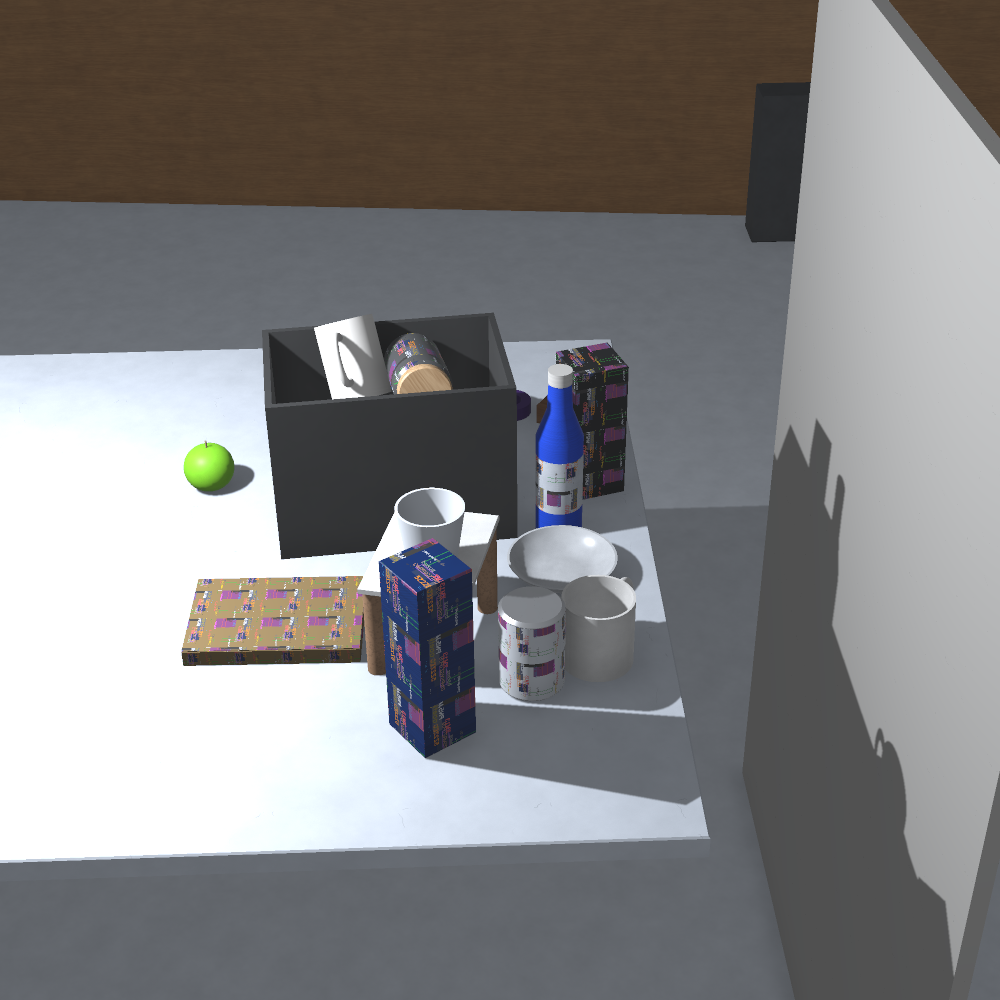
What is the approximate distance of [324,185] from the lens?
5.207 m

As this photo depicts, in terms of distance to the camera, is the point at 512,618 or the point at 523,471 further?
the point at 523,471

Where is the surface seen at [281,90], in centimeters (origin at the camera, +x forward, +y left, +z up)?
(503.9, 69.1, 129.6)

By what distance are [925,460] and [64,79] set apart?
4.013 metres

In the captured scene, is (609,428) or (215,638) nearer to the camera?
(215,638)

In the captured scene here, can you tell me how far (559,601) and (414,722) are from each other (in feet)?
0.678

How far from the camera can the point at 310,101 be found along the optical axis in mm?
5052

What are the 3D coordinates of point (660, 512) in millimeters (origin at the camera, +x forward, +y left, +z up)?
(3741, -377, -29)

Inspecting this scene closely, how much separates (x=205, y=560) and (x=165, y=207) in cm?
350.2

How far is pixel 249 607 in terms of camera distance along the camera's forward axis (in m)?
1.884

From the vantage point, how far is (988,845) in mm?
1602

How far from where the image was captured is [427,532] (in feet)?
5.596

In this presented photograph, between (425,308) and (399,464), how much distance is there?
8.971ft

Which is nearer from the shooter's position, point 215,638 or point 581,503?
point 215,638

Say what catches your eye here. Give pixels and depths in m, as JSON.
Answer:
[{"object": "bottle", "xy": [559, 455], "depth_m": 1.955}]

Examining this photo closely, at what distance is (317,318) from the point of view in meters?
4.585

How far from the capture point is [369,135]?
5100mm

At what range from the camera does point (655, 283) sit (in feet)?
15.580
